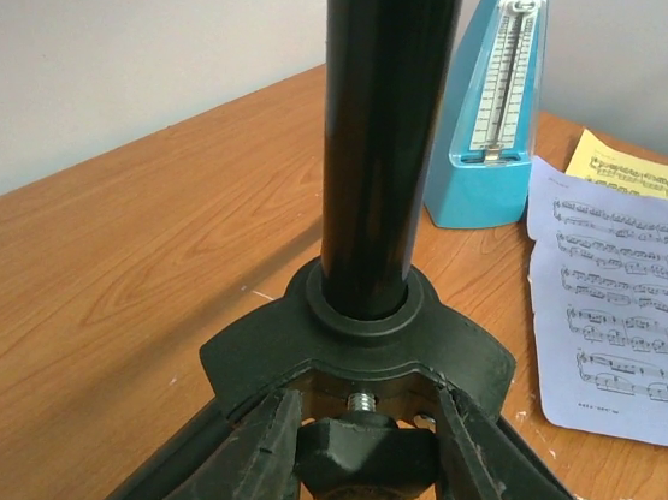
Query: If you want to line up with the white page, is it a left or a right move?
Result: Looks like right.
Query: To aim at the pole at (x=392, y=6), where should the TCP go, across and up or down?
Result: Move 0.3cm to the right and 7.4cm up to align with the pole at (x=392, y=6).
Query: Teleop check — nudging the hand 14cm forward, would it still be short of the white page? Yes or no?
Result: yes
